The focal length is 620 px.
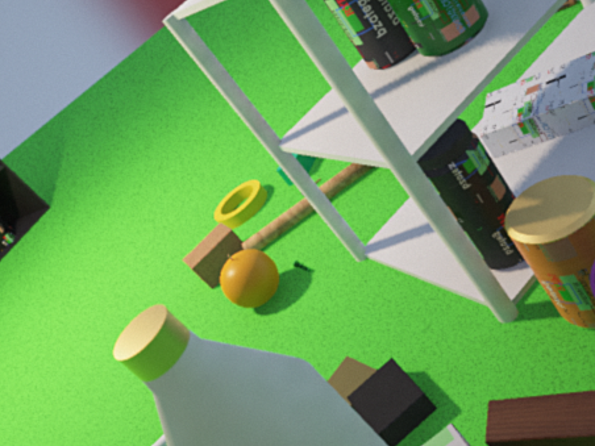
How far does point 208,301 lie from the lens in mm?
955

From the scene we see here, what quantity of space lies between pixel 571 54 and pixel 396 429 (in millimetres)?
564

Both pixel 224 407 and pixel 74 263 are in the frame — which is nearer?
pixel 224 407

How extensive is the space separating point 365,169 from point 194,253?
30.4 cm

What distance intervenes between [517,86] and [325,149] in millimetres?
310

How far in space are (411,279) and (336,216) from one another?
119mm

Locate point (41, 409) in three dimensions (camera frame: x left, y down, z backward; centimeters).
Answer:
(42.9, 31.3, -103.8)

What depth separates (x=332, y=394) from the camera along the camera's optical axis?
11.94 inches

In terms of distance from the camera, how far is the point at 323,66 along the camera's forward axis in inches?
17.43

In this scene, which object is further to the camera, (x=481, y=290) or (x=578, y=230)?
(x=481, y=290)

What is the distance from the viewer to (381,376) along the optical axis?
58.3cm

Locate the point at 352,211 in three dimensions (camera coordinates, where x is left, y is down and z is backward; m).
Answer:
(-0.078, -0.017, -0.890)

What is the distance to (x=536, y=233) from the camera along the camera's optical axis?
46.7 cm

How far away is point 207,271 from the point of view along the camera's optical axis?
966 millimetres

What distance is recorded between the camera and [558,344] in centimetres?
52.3

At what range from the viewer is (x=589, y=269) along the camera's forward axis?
46.9 cm

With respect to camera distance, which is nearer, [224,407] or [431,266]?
[224,407]
